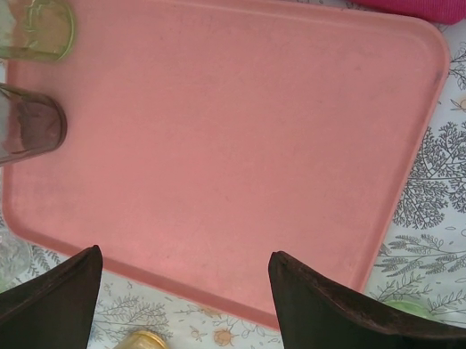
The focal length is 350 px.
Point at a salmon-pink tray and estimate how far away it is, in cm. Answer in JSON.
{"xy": [243, 129], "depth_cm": 30.2}
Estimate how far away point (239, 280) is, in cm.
33.6
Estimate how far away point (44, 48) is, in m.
0.304
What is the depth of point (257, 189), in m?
0.310
